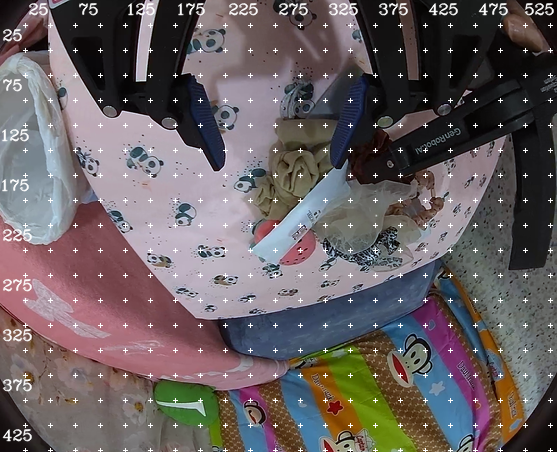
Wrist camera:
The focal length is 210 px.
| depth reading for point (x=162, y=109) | 67 mm |
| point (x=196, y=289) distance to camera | 316 mm |
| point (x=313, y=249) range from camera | 250 mm |
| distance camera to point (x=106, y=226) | 345 mm |
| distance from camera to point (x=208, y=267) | 282 mm |
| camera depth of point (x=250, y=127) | 170 mm |
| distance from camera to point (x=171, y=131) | 156 mm |
